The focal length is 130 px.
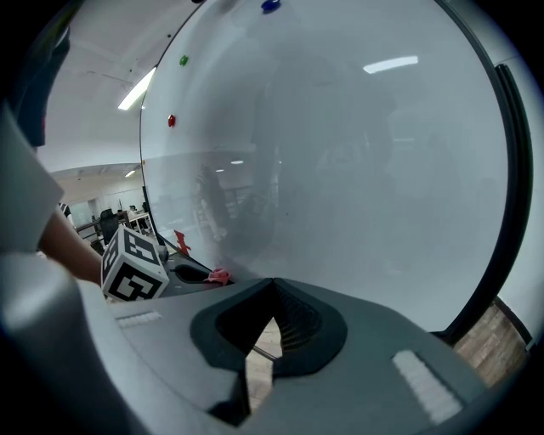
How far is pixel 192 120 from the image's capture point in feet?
0.614

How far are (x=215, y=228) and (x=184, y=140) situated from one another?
199 mm

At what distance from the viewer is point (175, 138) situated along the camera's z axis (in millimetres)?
236

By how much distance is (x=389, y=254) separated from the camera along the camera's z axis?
0.117m

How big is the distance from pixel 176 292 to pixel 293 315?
180mm

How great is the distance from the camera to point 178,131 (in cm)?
22.2

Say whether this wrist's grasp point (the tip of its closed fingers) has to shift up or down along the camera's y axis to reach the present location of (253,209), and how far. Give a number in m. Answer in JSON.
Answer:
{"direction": "up", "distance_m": 0.060}

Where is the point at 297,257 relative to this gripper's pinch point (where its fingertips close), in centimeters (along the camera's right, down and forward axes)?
(3.6, 0.4, 5.5)

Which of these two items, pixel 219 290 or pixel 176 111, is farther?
pixel 176 111

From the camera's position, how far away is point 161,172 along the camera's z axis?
0.332 m

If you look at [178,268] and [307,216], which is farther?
[178,268]

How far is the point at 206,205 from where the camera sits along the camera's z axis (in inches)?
9.14

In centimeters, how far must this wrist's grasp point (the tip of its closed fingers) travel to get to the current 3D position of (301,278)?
8.2

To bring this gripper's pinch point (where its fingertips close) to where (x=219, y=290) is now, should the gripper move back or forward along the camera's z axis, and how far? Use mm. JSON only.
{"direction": "back", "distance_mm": 31}

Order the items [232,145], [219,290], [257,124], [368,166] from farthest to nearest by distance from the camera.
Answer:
[232,145]
[257,124]
[368,166]
[219,290]

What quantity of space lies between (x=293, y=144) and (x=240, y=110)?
0.093 metres

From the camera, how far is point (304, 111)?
11.0 centimetres

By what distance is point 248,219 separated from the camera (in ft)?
0.614

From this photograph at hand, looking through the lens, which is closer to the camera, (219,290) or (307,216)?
(219,290)

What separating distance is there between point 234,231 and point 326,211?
0.496 feet

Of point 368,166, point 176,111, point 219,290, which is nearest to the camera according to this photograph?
point 219,290

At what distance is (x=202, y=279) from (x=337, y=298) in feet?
0.827

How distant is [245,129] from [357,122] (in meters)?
0.131

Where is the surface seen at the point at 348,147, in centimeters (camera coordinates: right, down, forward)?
(7.0, -6.4, 10.4)

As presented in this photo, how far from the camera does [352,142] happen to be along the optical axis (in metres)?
0.099

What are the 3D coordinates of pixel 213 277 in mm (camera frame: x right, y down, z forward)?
(-116, 120, 218)

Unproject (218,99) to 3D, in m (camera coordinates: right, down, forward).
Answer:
(-0.086, -0.174, 0.147)
